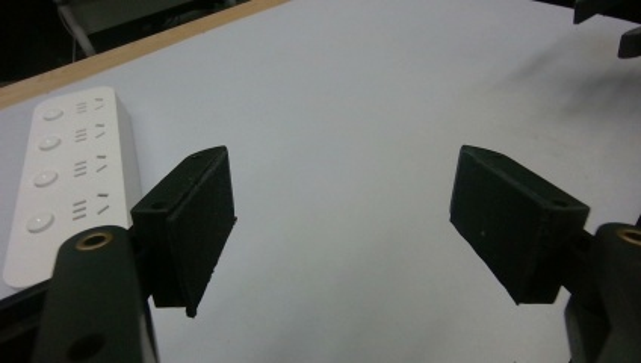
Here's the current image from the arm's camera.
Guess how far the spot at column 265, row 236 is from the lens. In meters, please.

The depth is 0.228 m.

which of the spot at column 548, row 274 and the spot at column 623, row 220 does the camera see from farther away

The spot at column 623, row 220 is further.

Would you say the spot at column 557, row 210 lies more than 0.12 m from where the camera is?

no

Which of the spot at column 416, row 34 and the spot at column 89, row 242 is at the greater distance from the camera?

The spot at column 416, row 34 is deeper.

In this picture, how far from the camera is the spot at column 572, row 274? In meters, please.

About 0.073 m from the camera.

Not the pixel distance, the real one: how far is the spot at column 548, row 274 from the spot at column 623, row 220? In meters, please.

It's about 0.219 m.

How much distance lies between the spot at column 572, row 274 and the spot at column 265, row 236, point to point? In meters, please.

Best guess: 0.183 m.

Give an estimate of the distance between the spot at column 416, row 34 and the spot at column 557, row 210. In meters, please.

Close to 0.436 m.

